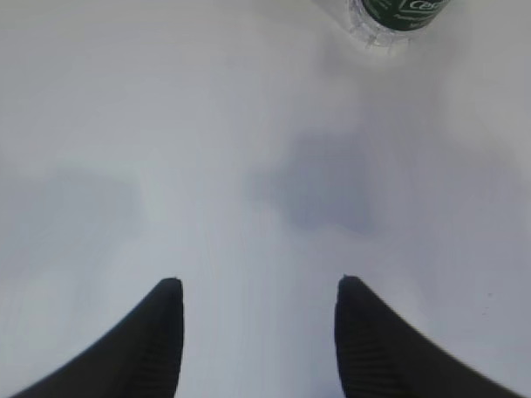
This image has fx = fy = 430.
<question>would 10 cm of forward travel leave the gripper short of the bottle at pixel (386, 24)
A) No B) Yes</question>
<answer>B) Yes</answer>
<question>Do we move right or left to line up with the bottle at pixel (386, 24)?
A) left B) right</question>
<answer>B) right</answer>
